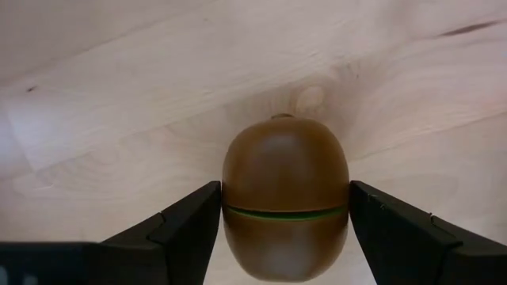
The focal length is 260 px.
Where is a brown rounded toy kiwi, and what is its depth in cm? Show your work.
Pixel: (286, 181)
Endpoints: (222, 195), (347, 200)
Size in pixels = √((347 − 222)² + (200 − 195)²) = 125 px
Physical size ≈ 4.6 cm
Distance = focal length × physical size / size in pixels = 260 × 4.6 / 125 = 9.6 cm
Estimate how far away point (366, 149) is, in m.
0.12
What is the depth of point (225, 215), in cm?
9.8
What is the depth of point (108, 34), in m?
0.12
